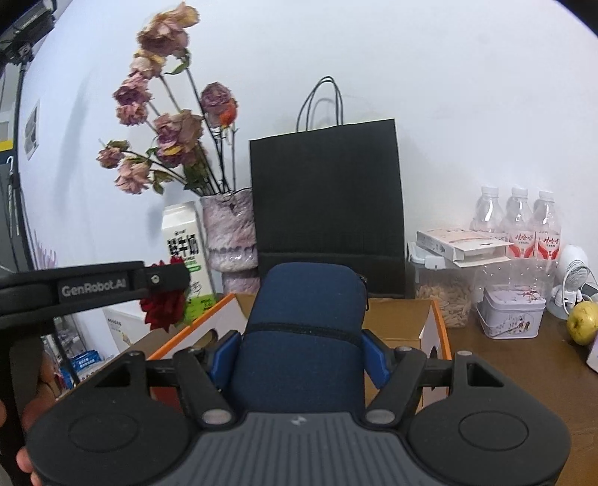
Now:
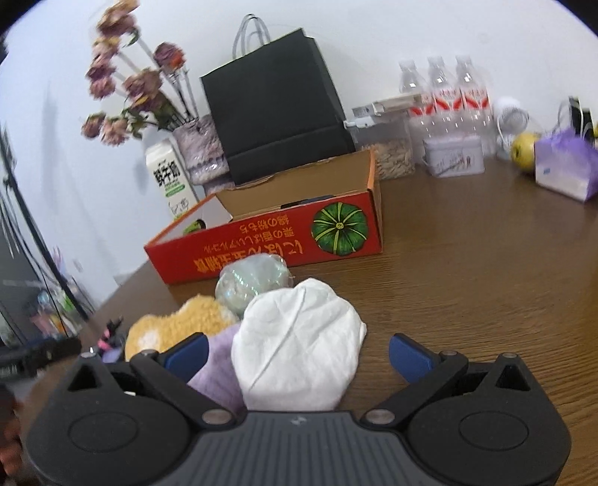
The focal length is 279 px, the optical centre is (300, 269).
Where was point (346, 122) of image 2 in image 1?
[412, 256]
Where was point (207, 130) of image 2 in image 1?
[242, 210]
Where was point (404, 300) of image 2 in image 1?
out of view
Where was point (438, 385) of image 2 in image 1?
on the gripper
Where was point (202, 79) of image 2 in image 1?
[251, 143]
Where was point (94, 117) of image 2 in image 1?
[115, 145]
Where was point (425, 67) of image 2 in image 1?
[506, 196]
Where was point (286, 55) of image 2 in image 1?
[364, 149]
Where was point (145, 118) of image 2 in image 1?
[172, 168]
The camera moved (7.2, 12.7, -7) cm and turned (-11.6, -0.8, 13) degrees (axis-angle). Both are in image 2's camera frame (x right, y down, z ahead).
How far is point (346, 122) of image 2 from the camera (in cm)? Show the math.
Match in image 1: (412, 256)
Lens distortion: too large to triangulate
Depth ≈ 44.3 cm
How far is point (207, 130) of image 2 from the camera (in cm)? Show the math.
Match in image 1: (242, 210)
Lens distortion: too large to triangulate
Depth ≈ 52.1 cm
